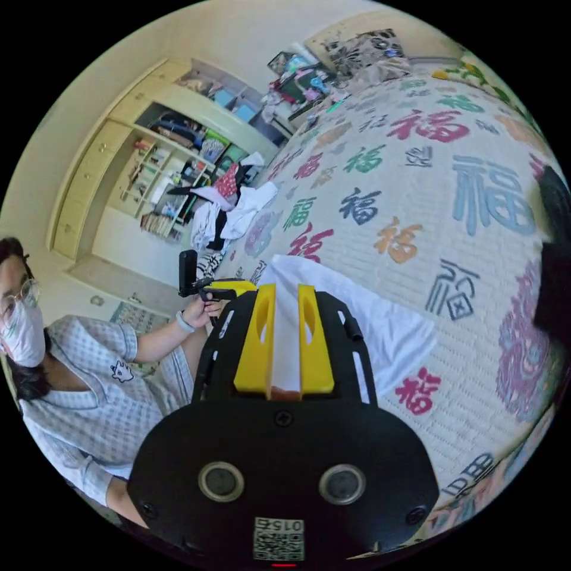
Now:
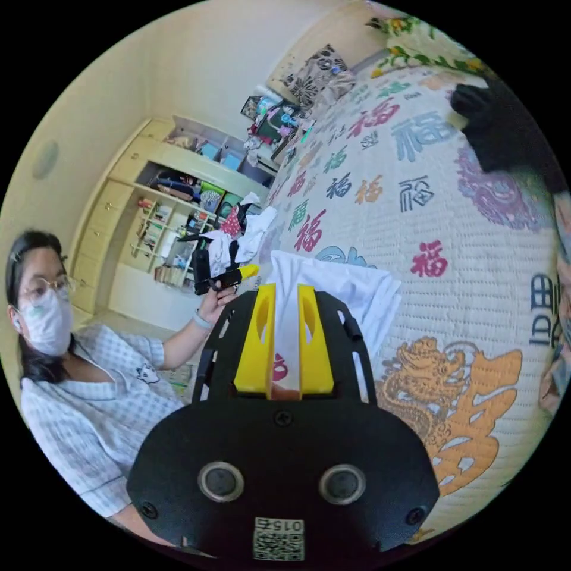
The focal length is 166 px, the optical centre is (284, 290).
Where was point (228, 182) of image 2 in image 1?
[236, 134]
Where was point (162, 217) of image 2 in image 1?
[157, 161]
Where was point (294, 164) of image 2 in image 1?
[311, 136]
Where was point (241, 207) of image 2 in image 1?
[241, 167]
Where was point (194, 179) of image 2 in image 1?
[199, 126]
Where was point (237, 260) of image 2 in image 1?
[222, 236]
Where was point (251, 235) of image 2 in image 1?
[242, 212]
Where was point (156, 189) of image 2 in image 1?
[155, 131]
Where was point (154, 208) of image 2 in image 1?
[150, 151]
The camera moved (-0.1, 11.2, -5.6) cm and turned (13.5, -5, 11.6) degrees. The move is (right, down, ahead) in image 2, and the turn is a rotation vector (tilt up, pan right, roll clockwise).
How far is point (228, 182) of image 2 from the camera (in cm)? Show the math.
In image 1: (236, 134)
Lens distortion: too large to triangulate
Depth by eye ≈ 183.6 cm
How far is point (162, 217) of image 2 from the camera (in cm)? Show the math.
In image 1: (157, 161)
Lens distortion: too large to triangulate
Depth by eye ≈ 182.9 cm
